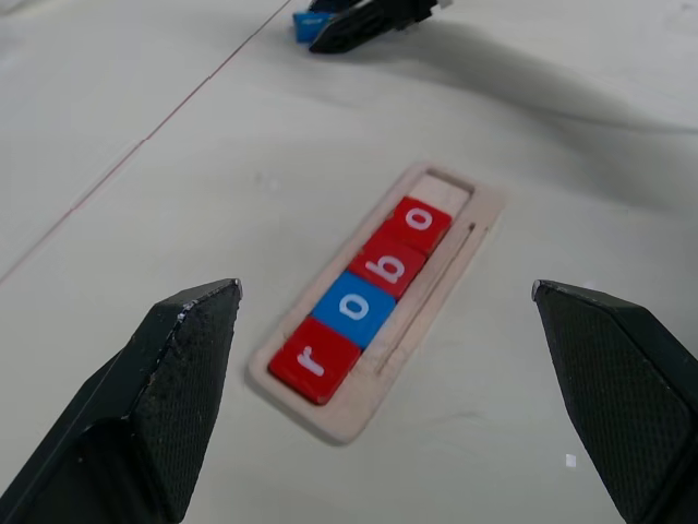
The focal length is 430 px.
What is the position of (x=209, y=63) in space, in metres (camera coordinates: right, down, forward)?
(-0.102, -0.148, 0.315)

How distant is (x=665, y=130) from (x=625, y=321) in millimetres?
297

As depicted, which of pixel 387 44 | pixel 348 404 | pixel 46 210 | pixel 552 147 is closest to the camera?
pixel 348 404

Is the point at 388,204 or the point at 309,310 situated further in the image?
the point at 388,204

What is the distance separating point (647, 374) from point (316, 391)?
137 millimetres

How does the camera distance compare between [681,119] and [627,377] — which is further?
[681,119]

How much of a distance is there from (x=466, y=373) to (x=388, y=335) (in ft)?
0.127

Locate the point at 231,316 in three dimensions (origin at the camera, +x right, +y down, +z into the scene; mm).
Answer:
(-27, 12, 98)

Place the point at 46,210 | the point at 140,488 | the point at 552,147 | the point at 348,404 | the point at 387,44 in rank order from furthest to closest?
the point at 387,44 → the point at 552,147 → the point at 46,210 → the point at 348,404 → the point at 140,488

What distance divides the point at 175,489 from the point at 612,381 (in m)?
0.075

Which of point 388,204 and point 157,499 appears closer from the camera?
point 157,499

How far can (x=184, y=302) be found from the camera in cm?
7.8

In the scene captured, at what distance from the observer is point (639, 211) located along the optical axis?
25.0 centimetres

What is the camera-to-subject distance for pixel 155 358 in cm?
6.5

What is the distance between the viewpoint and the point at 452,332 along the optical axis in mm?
207

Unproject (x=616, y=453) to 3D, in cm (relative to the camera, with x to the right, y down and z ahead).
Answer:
(4.5, 3.2, 7.2)

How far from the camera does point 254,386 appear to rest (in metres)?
0.187

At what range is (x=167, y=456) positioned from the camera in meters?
0.066

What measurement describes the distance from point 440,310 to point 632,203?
0.471ft

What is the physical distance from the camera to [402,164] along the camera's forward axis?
26.5cm

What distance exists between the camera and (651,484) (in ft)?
0.209

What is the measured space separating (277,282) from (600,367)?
6.39 inches

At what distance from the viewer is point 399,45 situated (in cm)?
33.8
